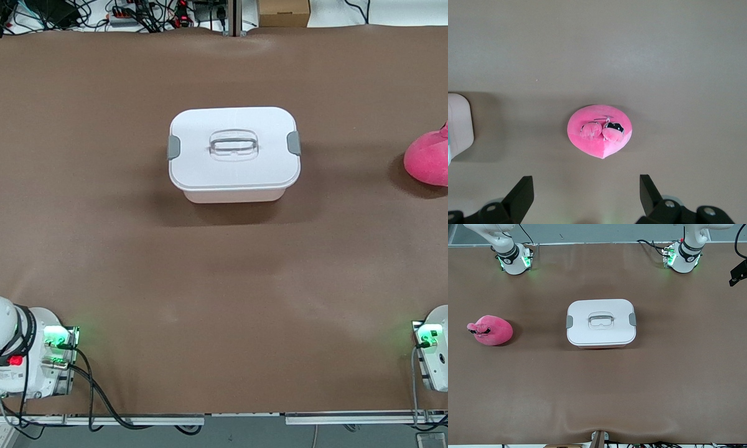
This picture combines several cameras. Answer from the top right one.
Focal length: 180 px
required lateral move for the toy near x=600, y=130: right
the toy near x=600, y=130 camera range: 44.1 cm
